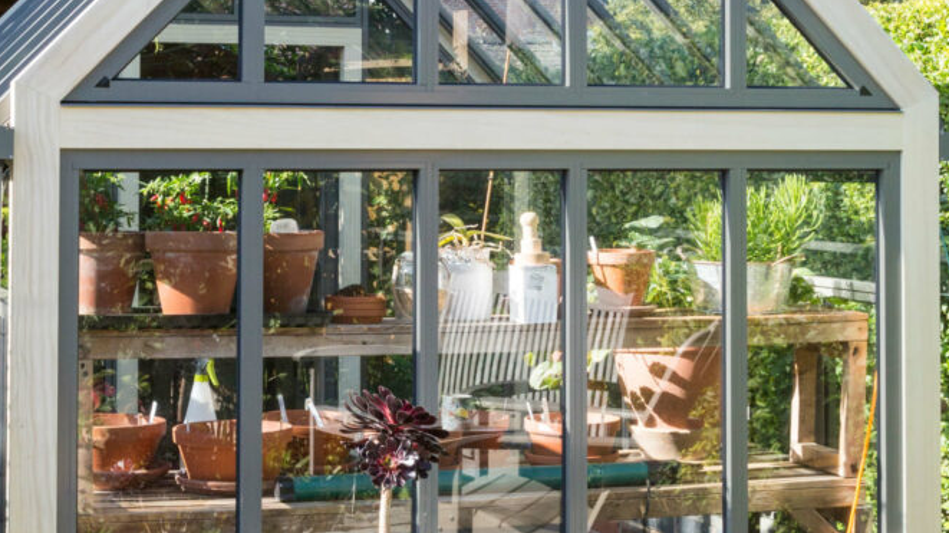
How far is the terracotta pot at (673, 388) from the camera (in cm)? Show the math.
Endpoints: (619, 382), (719, 382)
Real span ≈ 35.2 cm
Span in pixels = 719 − 619 = 100 px
Focal length ≈ 1500 px
Distance = focal length × real span / span in pixels = 1500 × 35.2 / 100 = 528.0 cm
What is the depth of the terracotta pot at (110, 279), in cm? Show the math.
Endpoints: (111, 232), (111, 315)
Real span ≈ 26.7 cm
Span in pixels = 315 − 232 = 83 px
Distance = focal length × real span / span in pixels = 1500 × 26.7 / 83 = 482.5 cm
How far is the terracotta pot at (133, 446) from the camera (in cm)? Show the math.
Endpoints: (90, 431), (165, 431)
Real span ≈ 24.1 cm
Span in pixels = 165 − 90 = 75 px
Distance = focal length × real span / span in pixels = 1500 × 24.1 / 75 = 482.0 cm
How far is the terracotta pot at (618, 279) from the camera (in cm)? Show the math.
Endpoints: (588, 261), (655, 261)
Real span ≈ 23.2 cm
Span in pixels = 655 − 588 = 67 px
Distance = focal length × real span / span in pixels = 1500 × 23.2 / 67 = 519.4 cm
